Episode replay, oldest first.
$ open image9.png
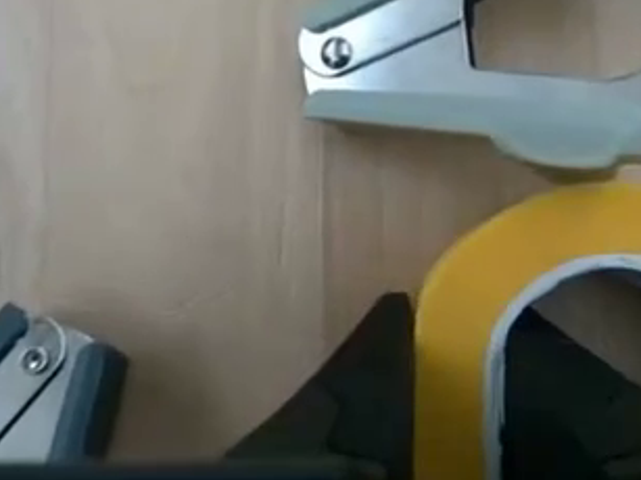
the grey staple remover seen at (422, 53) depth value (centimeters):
9.8
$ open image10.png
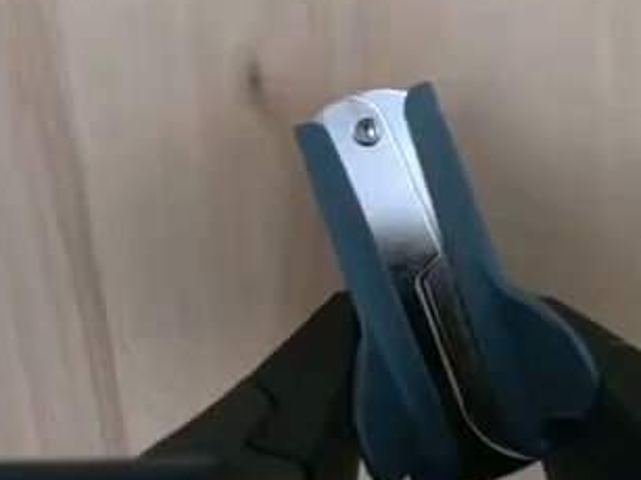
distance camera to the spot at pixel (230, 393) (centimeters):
7.4
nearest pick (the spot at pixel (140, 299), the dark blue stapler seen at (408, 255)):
dark blue stapler seen at (408, 255)
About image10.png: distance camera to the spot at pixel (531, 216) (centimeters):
10.4
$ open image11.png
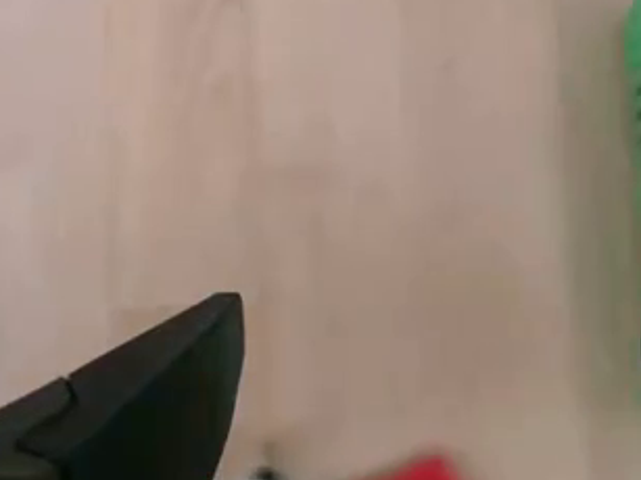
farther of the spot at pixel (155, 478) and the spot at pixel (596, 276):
spot at pixel (596, 276)
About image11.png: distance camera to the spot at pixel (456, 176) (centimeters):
20.6
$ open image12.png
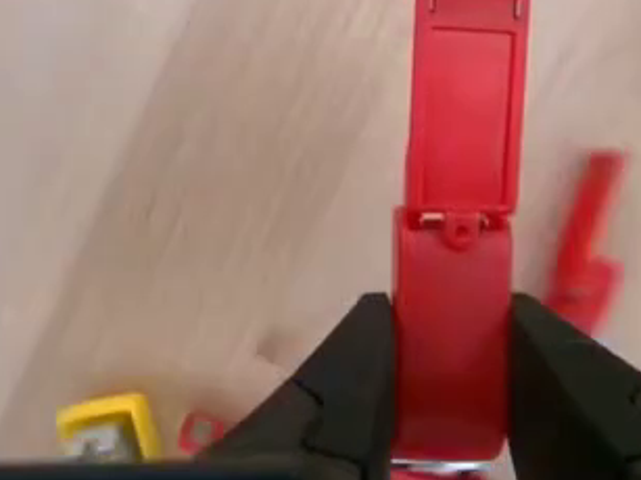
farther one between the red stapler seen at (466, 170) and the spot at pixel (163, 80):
spot at pixel (163, 80)
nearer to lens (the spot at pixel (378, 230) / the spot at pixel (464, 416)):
spot at pixel (464, 416)
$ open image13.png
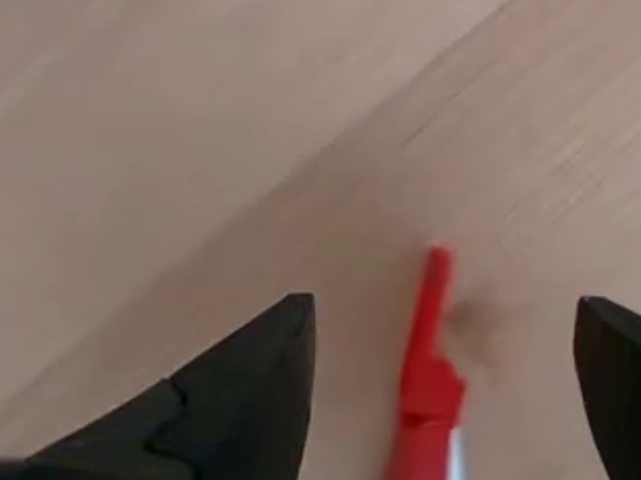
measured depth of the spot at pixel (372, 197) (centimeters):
15.4
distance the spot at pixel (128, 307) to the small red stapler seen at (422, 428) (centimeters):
7.0
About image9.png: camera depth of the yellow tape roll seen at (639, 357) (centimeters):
10.6
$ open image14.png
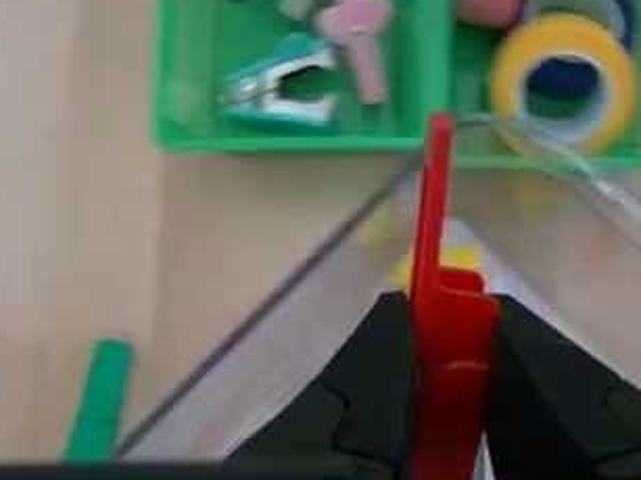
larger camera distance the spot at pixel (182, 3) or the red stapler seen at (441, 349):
spot at pixel (182, 3)
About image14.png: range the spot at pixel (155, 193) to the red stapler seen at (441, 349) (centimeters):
25.7
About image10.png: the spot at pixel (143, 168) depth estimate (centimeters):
11.0
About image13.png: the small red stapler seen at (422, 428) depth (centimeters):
14.6
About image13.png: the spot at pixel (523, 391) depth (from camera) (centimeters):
15.7
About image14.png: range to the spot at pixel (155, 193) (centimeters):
33.0
